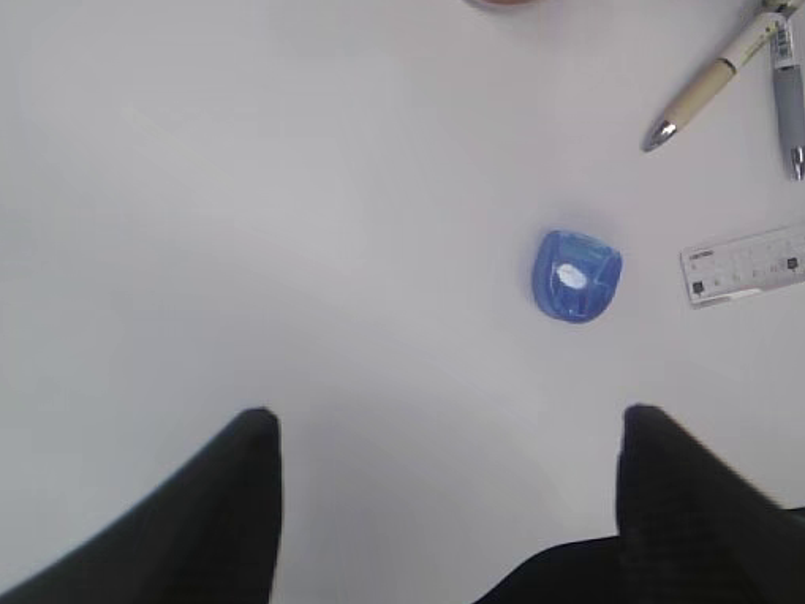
The blue sharpener at (578, 277) sits 0.239 m from the gripper's fingertips.
